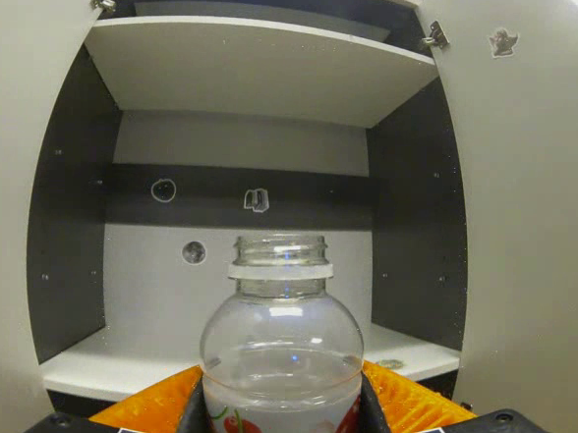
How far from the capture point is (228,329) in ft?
0.327

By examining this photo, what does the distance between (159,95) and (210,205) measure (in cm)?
22.1

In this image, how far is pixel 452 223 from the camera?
355 mm

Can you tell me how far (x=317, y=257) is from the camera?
10.7 cm

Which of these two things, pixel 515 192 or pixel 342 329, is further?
pixel 515 192

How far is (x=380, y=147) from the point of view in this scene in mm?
538

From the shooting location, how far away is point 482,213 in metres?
0.301

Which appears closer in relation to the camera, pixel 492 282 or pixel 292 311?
pixel 292 311

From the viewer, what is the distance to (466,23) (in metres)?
0.279

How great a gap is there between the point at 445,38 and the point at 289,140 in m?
0.329

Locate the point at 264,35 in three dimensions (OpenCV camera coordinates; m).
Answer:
(-0.029, -0.241, 0.317)

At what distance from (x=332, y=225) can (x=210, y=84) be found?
0.330m

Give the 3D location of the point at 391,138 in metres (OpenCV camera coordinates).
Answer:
(0.173, -0.149, 0.504)

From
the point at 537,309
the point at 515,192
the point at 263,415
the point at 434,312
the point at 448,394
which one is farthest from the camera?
the point at 434,312

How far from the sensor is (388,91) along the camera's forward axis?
1.432ft

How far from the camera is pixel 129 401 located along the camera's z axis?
92 millimetres

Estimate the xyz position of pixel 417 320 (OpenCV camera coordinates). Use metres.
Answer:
(0.187, 0.172, 0.416)

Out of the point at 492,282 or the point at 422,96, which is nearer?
the point at 492,282

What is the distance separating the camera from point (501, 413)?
0.062 meters

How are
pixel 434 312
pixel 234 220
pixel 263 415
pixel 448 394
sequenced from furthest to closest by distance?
1. pixel 234 220
2. pixel 434 312
3. pixel 448 394
4. pixel 263 415

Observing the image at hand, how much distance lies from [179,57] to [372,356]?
498mm

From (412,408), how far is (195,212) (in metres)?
0.458

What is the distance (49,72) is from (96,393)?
0.325m
